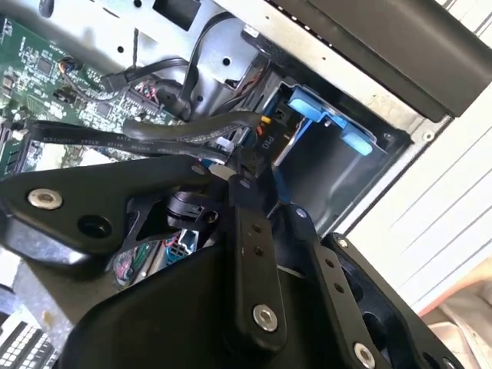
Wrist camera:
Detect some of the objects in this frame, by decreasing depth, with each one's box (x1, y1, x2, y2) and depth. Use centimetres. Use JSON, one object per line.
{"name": "green circuit board", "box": [0, 15, 173, 179], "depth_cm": 27.3}
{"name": "black cable connector", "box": [101, 58, 188, 93], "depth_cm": 24.8}
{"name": "blue plastic latch", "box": [341, 124, 373, 156], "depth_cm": 14.8}
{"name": "blue plastic latch", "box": [288, 88, 325, 122], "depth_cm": 14.2}

